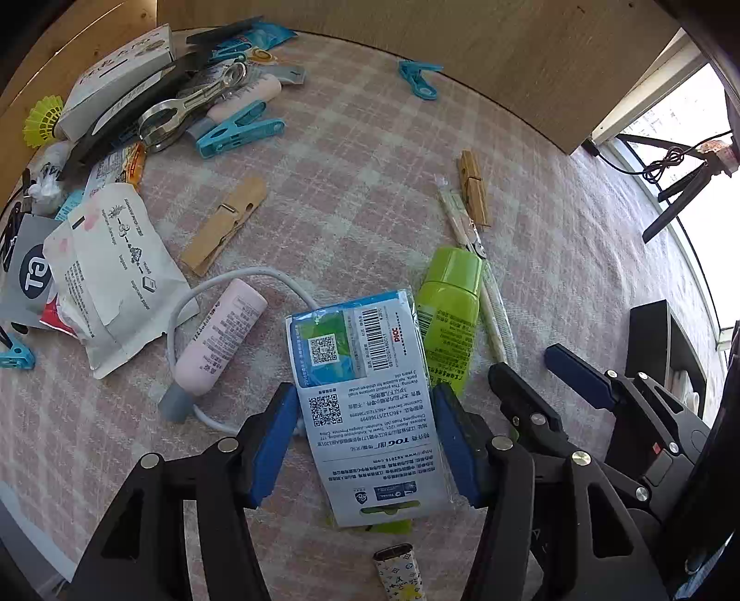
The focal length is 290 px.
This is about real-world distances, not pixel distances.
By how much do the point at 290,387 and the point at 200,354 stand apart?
0.041 metres

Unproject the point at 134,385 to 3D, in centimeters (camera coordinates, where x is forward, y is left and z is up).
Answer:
(11.0, 12.2, -3.8)

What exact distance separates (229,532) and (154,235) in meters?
0.143

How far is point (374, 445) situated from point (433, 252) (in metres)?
0.105

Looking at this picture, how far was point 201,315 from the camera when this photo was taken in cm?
12.5

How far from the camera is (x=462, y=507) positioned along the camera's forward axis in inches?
5.22

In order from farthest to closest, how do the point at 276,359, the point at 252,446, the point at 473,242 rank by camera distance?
the point at 473,242
the point at 276,359
the point at 252,446

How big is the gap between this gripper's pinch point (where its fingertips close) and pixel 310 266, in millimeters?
66

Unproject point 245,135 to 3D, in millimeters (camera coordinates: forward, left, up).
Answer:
(136, 73, 109)

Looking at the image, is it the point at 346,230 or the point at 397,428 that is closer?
the point at 397,428

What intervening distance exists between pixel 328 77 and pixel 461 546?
13.75 inches

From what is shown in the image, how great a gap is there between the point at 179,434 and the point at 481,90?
13.94 inches

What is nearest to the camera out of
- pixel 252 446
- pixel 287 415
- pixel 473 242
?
pixel 252 446

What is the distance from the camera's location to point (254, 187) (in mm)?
130

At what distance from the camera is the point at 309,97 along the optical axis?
15.9 centimetres

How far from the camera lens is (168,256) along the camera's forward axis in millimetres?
120

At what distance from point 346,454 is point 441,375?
0.188 ft

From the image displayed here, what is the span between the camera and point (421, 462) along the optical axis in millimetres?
108

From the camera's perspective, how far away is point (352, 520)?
0.108m

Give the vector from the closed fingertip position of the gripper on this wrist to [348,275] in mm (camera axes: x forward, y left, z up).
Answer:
(12, 9, 54)

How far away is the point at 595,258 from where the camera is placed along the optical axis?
18.8 centimetres

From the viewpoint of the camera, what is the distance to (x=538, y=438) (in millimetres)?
89

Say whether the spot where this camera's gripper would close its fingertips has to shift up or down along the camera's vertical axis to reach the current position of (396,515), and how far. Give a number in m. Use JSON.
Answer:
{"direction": "down", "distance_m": 0.058}

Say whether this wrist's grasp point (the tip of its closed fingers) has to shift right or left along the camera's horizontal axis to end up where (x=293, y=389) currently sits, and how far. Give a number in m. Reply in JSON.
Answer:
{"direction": "left", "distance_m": 0.030}

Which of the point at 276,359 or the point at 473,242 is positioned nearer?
the point at 276,359

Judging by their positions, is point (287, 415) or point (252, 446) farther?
point (287, 415)

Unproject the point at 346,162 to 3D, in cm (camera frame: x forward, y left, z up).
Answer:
(15.4, 1.2, 9.1)
